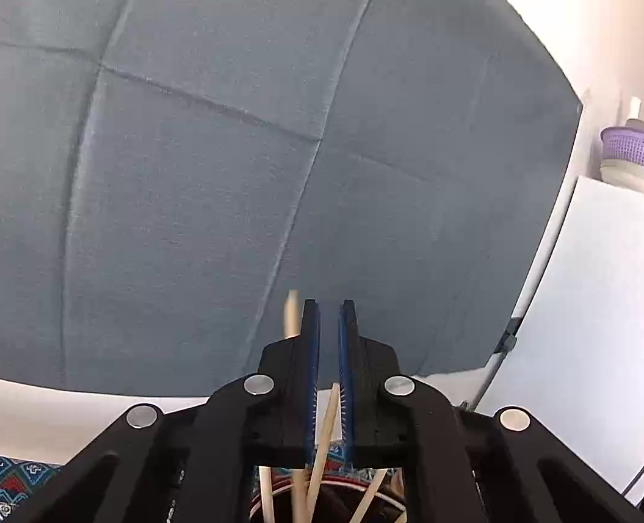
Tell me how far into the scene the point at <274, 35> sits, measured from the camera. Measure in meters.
0.274m.
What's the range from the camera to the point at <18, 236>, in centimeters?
22.9cm.
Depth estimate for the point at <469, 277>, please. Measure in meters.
0.575m.
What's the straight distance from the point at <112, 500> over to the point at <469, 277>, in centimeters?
59.3cm.
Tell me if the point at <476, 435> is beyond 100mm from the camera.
No.
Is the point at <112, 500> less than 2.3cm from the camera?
No.
